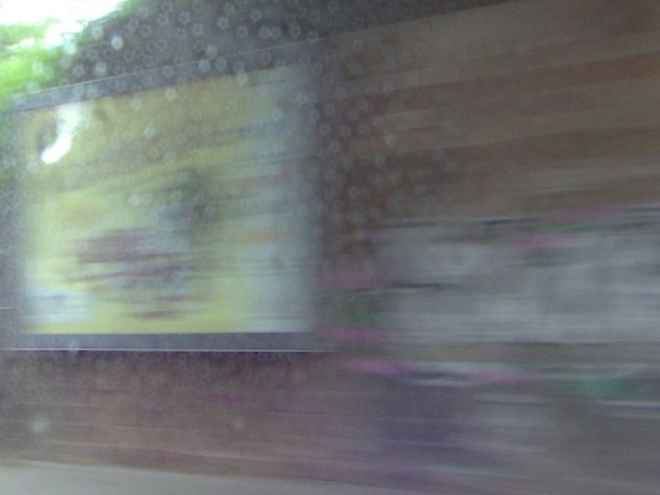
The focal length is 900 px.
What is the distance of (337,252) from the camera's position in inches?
347

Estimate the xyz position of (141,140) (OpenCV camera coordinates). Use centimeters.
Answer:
(-199, -108, 948)

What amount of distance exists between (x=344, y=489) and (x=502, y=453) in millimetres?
1466

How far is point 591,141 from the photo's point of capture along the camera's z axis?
7.97m

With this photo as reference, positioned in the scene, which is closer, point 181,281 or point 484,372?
point 484,372

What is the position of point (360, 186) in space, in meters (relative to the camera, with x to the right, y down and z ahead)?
(0.26, -0.54, 8.73)

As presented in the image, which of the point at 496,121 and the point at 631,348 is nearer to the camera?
the point at 631,348

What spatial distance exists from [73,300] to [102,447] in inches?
63.4

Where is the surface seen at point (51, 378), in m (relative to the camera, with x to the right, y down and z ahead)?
(-3.22, 1.44, 10.04)

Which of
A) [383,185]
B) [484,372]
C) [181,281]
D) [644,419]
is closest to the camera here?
[644,419]

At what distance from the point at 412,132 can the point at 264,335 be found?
2.26m

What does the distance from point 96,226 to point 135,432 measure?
7.22 ft

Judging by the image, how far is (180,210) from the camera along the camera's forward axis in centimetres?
923

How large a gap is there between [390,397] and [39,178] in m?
4.67

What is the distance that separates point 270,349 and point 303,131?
2.00 m

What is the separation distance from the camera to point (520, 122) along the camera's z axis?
8.20 m

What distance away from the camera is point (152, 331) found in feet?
30.4

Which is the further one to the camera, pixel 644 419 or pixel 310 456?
pixel 310 456

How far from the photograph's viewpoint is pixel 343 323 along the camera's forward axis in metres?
8.74

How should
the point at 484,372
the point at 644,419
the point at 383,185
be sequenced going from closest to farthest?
the point at 644,419, the point at 484,372, the point at 383,185

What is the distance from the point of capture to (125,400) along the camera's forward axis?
9598mm

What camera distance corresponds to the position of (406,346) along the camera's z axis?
27.7 ft

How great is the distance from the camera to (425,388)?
27.1 ft
